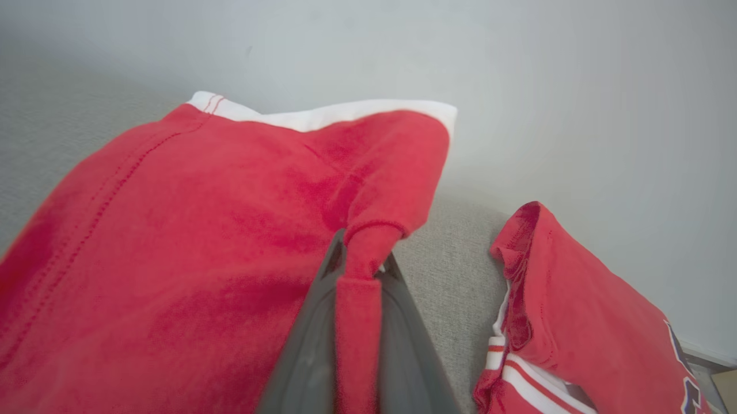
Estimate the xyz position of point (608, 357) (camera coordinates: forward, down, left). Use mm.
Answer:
(163, 77, -142)

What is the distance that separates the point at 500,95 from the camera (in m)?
0.334

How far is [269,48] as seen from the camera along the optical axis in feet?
1.105

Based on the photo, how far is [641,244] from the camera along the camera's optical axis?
0.455 metres

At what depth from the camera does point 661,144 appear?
0.338 meters

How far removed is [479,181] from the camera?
16.70 inches

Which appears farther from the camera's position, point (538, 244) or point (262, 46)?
point (262, 46)

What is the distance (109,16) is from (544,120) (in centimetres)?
55.9

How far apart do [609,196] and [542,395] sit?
0.381 metres

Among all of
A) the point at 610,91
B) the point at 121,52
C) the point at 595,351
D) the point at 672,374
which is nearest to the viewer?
the point at 595,351

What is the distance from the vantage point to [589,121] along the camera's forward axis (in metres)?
0.336

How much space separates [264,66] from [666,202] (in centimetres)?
58.8

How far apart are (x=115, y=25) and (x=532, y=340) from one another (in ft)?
1.822

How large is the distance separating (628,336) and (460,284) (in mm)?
118

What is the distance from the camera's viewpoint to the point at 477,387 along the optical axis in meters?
0.161

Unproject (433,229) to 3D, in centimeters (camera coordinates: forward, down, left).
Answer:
(24.6, 0.1, -5.5)

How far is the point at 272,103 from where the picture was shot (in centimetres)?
38.6

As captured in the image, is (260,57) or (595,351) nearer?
(595,351)

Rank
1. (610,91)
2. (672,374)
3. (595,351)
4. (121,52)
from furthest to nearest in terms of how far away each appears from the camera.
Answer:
1. (121,52)
2. (610,91)
3. (672,374)
4. (595,351)

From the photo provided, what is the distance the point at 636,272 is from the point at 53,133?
78.7cm

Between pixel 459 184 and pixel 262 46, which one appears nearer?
pixel 262 46

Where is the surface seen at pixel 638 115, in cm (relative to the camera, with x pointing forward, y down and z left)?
(32.0, -13.3, -31.6)

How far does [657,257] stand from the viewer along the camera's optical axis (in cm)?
46.6
